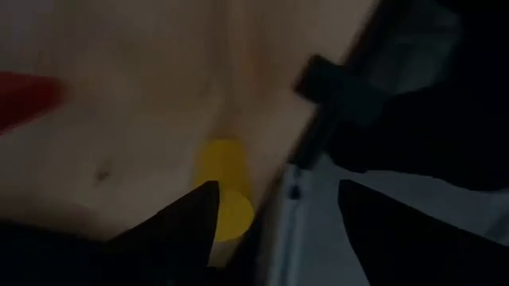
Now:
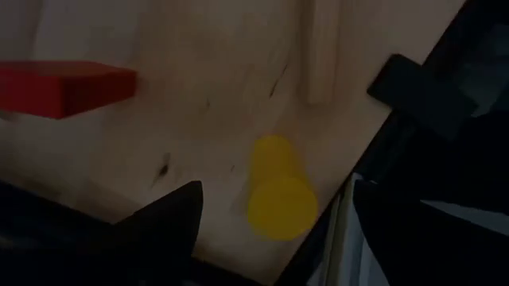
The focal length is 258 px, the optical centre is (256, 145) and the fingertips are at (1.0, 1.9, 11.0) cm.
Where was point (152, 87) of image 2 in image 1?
[78, 92]
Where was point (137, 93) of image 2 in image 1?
[64, 100]
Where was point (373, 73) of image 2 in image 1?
[297, 70]
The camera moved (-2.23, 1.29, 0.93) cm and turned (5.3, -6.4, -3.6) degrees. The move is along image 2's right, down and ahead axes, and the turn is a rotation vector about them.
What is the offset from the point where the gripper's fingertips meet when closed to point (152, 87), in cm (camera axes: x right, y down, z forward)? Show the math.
Same point in image 1: (78, 92)
Lens distortion: small
Without the rotation = (78, 92) rotated by (-5.3, 6.4, 3.6) degrees = (123, 110)
Shift in x = 123 - 152 = -29 px
Pixels from centre = 123 - 256 = -133 px
Depth = (focal length * move right - pixels from centre * move ahead) / shift = (258 * (-2.23) - (-133) * 0.93) / (-29) = (-575.34 - (-123.69)) / (-29) = -451.65 / (-29) = 15.6 cm
Right of the camera = (x - centre x) * depth / focal length = (152 - 256) * 15.6 / 258 = -6.3 cm
Down from the camera = (y - centre y) * depth / focal length = (87 - 145) * 15.6 / 258 = -3.5 cm
Offset = (right, down, depth) - fingertips = (-6.3, -3.5, 15.6) - (1.0, 1.9, 11.0) = (-7.3, -5.4, 4.6) cm
Would the fingertips close on that exact spot? no
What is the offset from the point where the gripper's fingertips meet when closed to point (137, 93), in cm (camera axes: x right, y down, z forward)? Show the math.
Same point in image 1: (64, 100)
Lens distortion: small, but the shift is too small to rely on once the turn is undone
Depth: about 15.1 cm
Right of the camera = (x - centre x) * depth / focal length = (137 - 256) * 15.1 / 258 = -7.0 cm
Down from the camera = (y - centre y) * depth / focal length = (93 - 145) * 15.1 / 258 = -3.0 cm
Offset = (right, down, depth) - fingertips = (-7.0, -3.0, 15.1) - (1.0, 1.9, 11.0) = (-8.0, -4.9, 4.1) cm
Would the fingertips close on that exact spot? no
